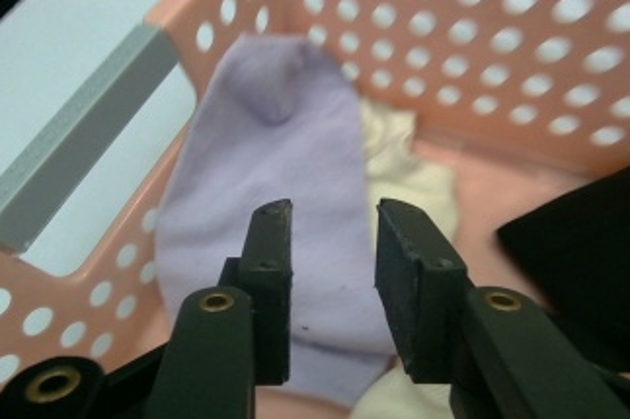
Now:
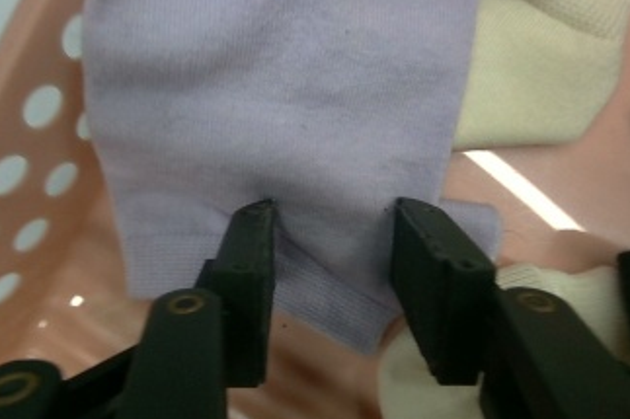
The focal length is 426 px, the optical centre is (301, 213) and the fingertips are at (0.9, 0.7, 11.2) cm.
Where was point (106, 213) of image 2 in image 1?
[156, 332]
